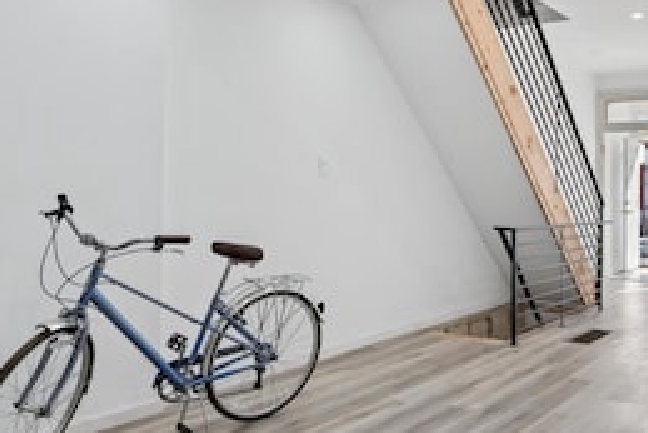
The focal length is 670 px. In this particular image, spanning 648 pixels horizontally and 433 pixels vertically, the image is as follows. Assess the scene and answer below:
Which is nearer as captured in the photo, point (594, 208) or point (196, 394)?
point (196, 394)

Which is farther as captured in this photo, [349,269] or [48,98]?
[349,269]

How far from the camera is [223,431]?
142 inches

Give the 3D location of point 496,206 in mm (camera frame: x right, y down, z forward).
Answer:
(1698, -98, 6228)

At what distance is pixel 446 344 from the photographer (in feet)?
17.1

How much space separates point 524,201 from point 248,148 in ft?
8.93

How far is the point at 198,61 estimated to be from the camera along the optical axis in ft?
13.8

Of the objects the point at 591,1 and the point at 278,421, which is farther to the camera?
the point at 591,1

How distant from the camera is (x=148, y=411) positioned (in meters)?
3.93

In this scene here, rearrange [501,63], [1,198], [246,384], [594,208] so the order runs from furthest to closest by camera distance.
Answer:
[594,208] > [501,63] > [246,384] > [1,198]

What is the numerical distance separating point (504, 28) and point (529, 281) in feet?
9.17

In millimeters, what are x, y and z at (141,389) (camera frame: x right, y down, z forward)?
(-904, 915, 3913)

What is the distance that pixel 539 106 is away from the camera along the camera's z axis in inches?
226

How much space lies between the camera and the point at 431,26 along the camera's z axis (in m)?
4.97

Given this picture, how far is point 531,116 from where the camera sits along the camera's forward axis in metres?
5.56

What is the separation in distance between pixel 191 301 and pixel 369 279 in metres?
1.60

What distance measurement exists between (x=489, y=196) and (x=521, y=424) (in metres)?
3.15

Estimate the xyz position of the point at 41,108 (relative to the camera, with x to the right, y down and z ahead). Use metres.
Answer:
(-1.24, -0.51, 3.47)

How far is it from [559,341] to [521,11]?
2.84m

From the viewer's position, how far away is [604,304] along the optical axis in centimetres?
690

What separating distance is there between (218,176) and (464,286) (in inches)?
118

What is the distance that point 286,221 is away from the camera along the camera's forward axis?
15.5ft

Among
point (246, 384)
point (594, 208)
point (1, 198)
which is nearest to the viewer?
point (1, 198)
